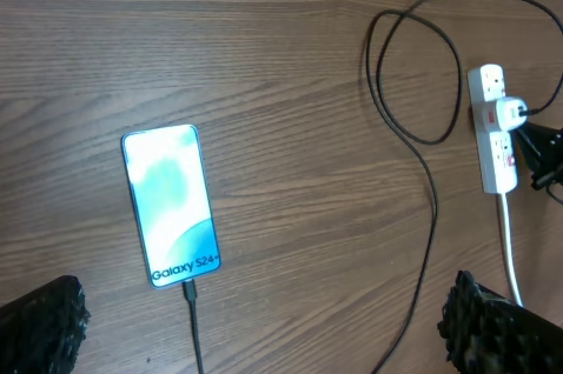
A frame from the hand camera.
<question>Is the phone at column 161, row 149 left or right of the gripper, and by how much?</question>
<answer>11.2 cm to the left.</answer>
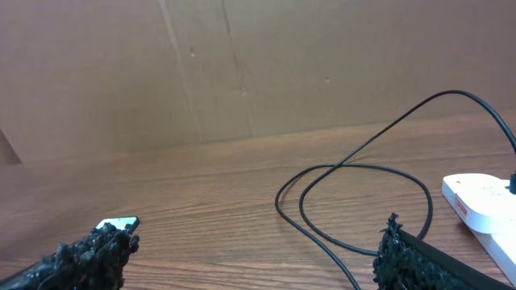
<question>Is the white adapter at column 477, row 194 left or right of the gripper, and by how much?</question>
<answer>22.9 cm to the right.</answer>
